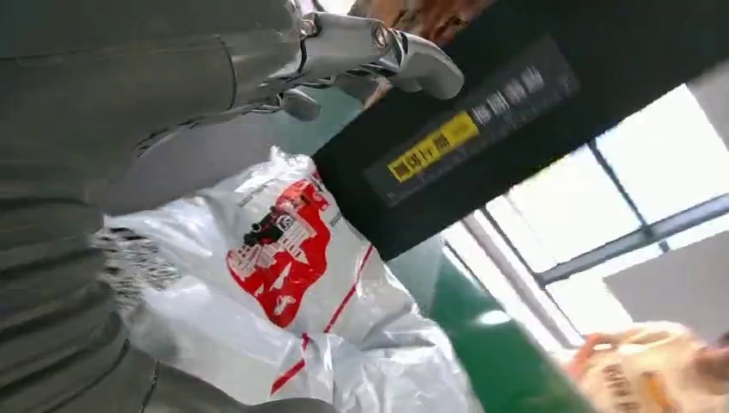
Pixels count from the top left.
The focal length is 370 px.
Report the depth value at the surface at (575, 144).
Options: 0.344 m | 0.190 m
0.344 m
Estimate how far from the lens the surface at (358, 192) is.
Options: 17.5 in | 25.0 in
17.5 in
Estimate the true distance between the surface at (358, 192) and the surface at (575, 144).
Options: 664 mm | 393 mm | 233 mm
233 mm
